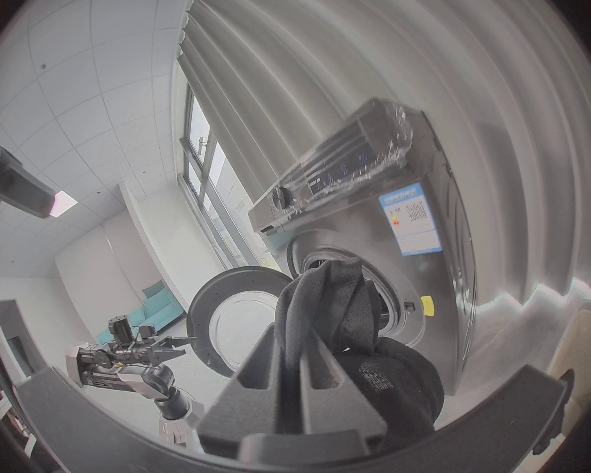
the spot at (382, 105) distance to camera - 17.9 centimetres
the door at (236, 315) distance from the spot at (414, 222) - 55.0 centimetres
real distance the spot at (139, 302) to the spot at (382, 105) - 474.2 centimetres
